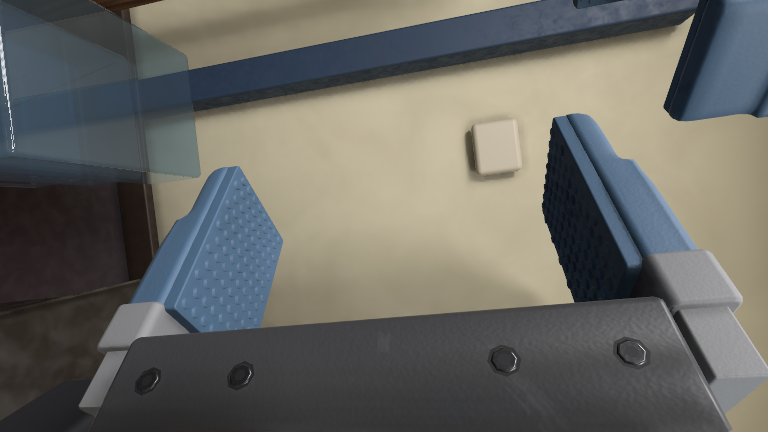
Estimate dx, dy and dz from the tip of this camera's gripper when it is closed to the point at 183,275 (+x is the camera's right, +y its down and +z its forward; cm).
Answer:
(-5.3, 2.4, -3.5)

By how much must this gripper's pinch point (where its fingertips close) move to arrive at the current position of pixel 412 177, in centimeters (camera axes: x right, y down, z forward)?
(11.0, -14.5, 145.3)

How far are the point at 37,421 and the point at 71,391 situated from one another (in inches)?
0.90

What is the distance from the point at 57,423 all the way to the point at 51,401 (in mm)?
27

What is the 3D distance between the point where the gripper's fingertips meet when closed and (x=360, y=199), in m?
1.494

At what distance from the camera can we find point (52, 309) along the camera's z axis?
0.631 meters

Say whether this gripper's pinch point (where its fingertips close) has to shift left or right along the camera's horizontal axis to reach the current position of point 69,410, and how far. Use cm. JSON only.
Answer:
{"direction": "left", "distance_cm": 14.6}

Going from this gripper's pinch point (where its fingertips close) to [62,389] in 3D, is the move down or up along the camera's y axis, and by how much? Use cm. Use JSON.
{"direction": "down", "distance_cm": 9.7}

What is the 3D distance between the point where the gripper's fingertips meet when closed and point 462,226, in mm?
1460

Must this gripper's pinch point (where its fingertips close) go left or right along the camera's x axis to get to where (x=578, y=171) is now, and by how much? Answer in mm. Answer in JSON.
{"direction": "right", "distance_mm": 42}

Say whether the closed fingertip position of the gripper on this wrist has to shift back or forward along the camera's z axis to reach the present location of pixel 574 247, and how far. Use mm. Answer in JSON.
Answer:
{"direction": "back", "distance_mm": 27}

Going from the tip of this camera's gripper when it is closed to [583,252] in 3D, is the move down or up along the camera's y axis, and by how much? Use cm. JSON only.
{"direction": "down", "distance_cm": 1.8}

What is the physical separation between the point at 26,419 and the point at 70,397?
0.055 ft

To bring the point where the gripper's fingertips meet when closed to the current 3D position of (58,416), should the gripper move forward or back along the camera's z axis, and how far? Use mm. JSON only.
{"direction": "forward", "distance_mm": 44}

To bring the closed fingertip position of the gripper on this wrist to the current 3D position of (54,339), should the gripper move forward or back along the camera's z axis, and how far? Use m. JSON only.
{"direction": "forward", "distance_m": 0.497}

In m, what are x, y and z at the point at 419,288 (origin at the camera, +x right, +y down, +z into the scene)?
(0.143, 0.293, 1.591)

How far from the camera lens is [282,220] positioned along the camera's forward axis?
66.04 inches

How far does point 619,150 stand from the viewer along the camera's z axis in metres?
1.459

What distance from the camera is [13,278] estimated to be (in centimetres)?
129.7

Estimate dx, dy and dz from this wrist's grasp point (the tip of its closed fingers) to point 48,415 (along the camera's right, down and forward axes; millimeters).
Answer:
(-154, 99, 46)
